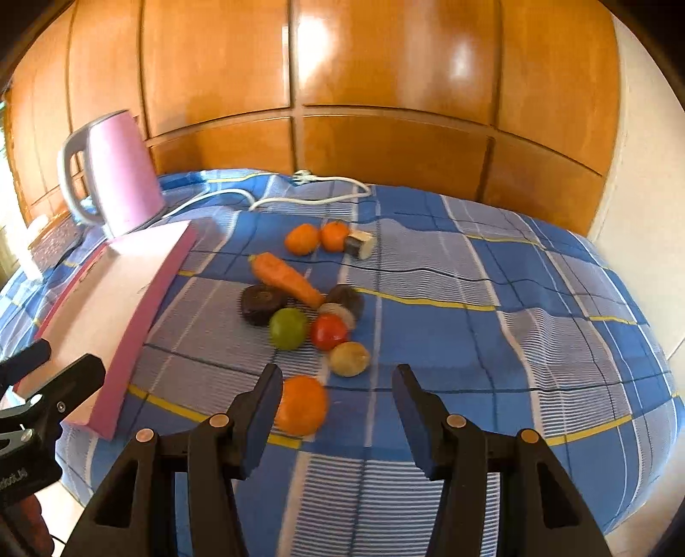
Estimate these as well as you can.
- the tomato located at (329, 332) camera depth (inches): 7.7
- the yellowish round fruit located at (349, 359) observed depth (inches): 7.1
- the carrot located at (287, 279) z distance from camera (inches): 9.5
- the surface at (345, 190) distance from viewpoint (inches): 16.3
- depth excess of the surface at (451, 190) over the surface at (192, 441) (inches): 16.3
